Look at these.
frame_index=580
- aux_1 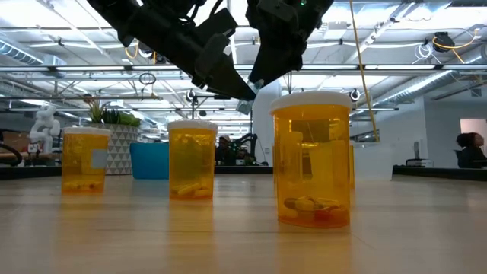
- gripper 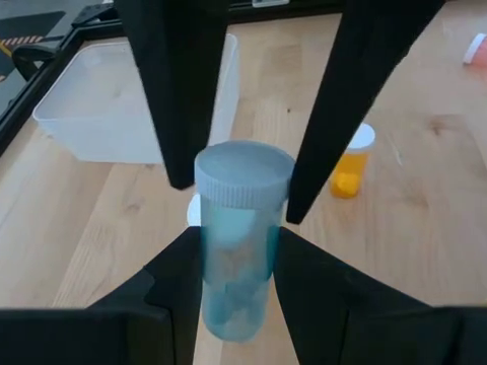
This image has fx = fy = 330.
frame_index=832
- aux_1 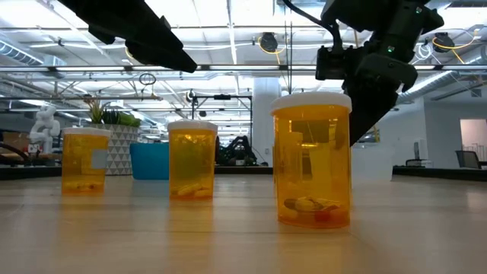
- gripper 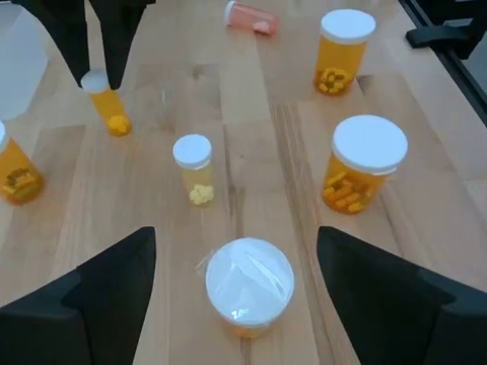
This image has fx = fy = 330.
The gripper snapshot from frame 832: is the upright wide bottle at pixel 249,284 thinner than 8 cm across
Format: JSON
{"result": true}
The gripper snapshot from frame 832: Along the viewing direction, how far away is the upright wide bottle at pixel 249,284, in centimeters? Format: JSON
{"result_cm": 16.4}
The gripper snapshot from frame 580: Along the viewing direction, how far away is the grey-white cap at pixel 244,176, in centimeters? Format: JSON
{"result_cm": 8.0}
